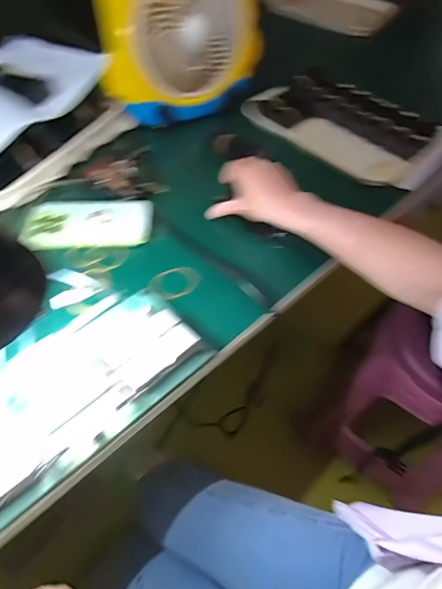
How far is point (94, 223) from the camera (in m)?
0.522
